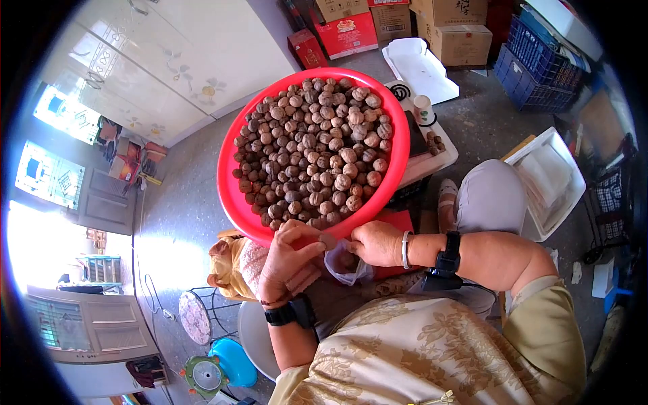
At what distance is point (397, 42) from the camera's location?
960 millimetres

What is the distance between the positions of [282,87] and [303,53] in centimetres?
66.2

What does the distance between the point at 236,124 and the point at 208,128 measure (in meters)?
1.198

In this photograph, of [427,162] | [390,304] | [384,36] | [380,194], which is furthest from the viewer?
[384,36]

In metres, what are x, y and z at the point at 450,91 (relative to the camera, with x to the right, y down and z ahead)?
(0.647, -0.608, 0.844)

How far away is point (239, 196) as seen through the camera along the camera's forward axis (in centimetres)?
54.2

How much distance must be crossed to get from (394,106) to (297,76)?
335 millimetres

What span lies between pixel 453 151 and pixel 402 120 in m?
0.231

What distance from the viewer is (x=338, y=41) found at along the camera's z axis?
97.6 centimetres

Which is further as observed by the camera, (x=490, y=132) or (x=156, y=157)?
(x=156, y=157)

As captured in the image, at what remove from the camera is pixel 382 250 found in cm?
31.1

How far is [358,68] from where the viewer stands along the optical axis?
44.26 inches

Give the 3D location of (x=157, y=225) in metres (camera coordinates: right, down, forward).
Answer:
(-1.594, 0.181, 1.438)

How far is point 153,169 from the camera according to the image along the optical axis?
5.715ft

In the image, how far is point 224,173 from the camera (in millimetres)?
555

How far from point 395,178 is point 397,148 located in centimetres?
6.9

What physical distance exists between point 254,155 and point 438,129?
57.8cm

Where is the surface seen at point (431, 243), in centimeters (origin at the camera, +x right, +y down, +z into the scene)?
(15.0, 5.5, 27.7)

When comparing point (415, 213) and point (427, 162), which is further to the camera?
point (415, 213)

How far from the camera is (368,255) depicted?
0.331 metres

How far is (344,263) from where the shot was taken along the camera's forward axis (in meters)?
0.480

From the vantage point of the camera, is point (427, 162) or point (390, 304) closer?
point (390, 304)

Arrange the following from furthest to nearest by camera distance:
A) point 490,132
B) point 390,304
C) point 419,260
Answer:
1. point 490,132
2. point 390,304
3. point 419,260
